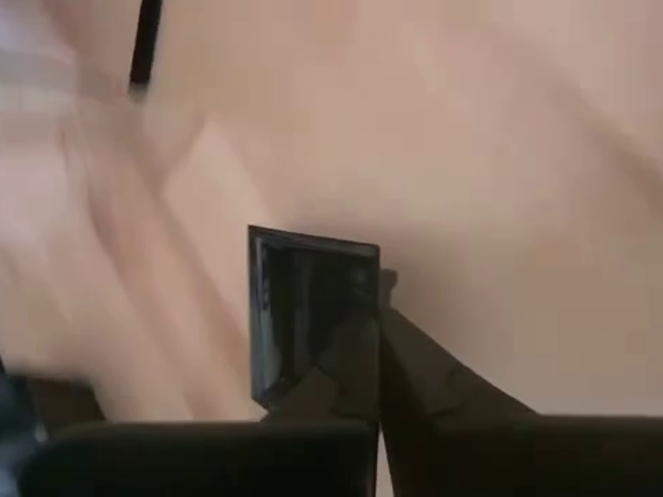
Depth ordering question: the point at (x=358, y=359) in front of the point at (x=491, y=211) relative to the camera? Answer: yes
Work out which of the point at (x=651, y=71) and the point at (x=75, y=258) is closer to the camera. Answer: the point at (x=651, y=71)
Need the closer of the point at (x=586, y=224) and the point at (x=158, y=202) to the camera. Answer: the point at (x=586, y=224)
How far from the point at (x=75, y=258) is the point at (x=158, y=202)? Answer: ~7.6 centimeters
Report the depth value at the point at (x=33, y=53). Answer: ~23.8 centimeters
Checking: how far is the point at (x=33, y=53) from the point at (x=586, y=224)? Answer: ~27.4 centimeters
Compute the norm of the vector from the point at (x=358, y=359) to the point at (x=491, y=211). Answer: ~6.7 centimeters
